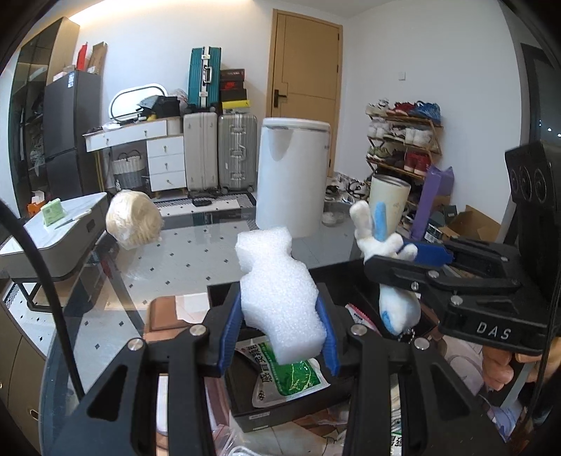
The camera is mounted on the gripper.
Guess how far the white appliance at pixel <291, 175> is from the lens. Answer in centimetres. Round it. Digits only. 37
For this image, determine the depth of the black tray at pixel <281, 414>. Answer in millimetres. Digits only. 99
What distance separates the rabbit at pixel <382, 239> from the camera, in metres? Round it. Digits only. 0.15
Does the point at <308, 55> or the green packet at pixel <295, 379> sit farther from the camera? point at <308, 55>
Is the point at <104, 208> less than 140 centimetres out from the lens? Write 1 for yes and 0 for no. 1
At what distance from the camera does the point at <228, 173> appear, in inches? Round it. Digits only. 73
